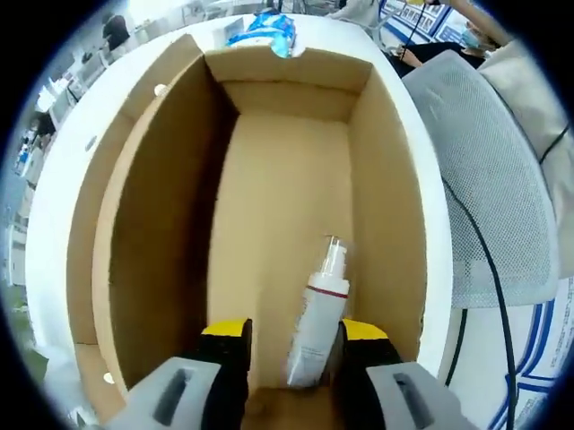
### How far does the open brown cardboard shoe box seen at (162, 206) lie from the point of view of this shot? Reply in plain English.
Roughly 10.4 centimetres from the viewpoint.

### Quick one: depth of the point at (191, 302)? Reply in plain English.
About 13.6 centimetres.

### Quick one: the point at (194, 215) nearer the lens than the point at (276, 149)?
Yes.

